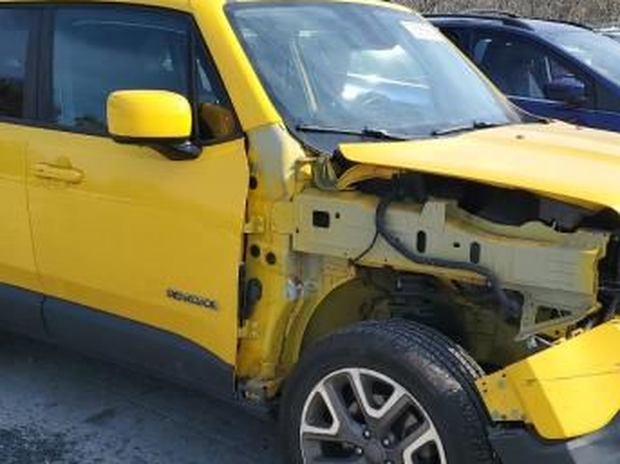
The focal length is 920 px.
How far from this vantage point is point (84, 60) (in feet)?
12.8

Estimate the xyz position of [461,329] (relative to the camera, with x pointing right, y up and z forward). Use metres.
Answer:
(0.54, -0.35, 3.23)

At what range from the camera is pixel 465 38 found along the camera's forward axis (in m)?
7.38

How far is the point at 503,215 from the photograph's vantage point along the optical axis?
2.90 meters

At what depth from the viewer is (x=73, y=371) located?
16.0 ft

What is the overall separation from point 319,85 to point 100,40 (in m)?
0.98

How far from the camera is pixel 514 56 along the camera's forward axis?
724cm

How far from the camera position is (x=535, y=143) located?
3.39 metres

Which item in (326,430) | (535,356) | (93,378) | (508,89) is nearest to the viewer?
(535,356)

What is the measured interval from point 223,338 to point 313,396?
1.56ft

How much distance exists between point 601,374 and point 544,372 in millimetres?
159

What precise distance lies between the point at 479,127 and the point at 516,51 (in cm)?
374

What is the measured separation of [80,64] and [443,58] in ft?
5.33

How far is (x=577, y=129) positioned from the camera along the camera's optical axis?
13.1ft

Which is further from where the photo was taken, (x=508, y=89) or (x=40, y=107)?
(x=508, y=89)

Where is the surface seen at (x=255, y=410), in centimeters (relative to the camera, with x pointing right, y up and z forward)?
(-20, -67, 343)

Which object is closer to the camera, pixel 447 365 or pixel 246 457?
pixel 447 365

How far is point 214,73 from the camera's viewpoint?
3.42 m

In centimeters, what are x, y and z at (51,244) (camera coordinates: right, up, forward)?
(-110, -6, 394)

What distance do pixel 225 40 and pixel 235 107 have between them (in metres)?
0.29

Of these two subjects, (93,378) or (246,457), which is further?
(93,378)

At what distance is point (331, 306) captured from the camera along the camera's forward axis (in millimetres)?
3400

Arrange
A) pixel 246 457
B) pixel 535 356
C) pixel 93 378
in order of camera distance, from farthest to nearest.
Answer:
pixel 93 378, pixel 246 457, pixel 535 356
